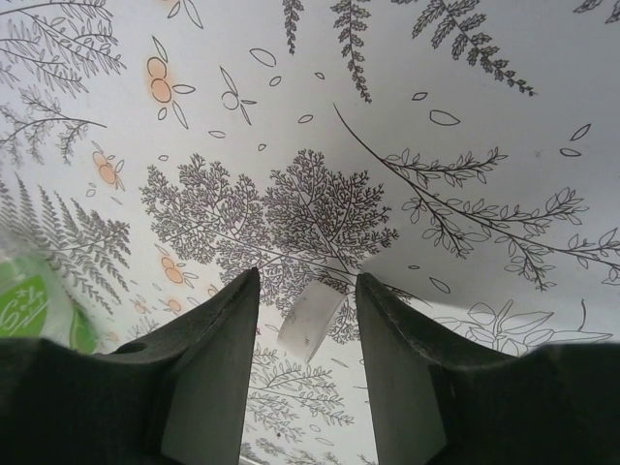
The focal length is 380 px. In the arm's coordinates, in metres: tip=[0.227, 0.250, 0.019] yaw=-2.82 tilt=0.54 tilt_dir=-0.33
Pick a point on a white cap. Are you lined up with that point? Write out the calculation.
White cap: pixel (310, 322)
Where the gripper would land: (317, 267)
Offset right in the picture ≈ 0.004 m
Offset up in the picture ≈ -0.016 m
Picture right, in the arm's axes = (cos(yaw), sin(yaw)) = (cos(-2.82), sin(-2.82)) = (-0.949, -0.316)
Picture up, in the arm's axes = (-sin(yaw), cos(yaw)) = (0.316, -0.949)
Move = offset right × picture right + offset up × picture up = 0.004 × (-0.949, -0.316) + (-0.016) × (0.316, -0.949) = (-0.009, 0.014) m
New position = tip + move = (0.227, 0.250) + (-0.009, 0.014) = (0.218, 0.264) m
Length of the move = √((-0.009)² + 0.014²) = 0.017 m
Lined up (within 0.02 m)? 0.017 < 0.02, so yes
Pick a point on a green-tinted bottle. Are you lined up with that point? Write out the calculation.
Green-tinted bottle: pixel (27, 305)
Where the gripper would land: (317, 267)
Offset right in the picture ≈ -0.179 m
Offset up in the picture ≈ -0.065 m
Picture right, in the arm's axes = (cos(yaw), sin(yaw)) = (cos(-2.82), sin(-2.82)) = (-0.949, -0.316)
Picture up, in the arm's axes = (-sin(yaw), cos(yaw)) = (0.316, -0.949)
Move = offset right × picture right + offset up × picture up = -0.179 × (-0.949, -0.316) + (-0.065) × (0.316, -0.949) = (0.149, 0.118) m
New position = tip + move = (0.227, 0.250) + (0.149, 0.118) = (0.376, 0.368) m
Length of the move = √(0.149² + 0.118²) = 0.190 m
Lined up (within 0.02 m)? 0.190 ≥ 0.02, so no
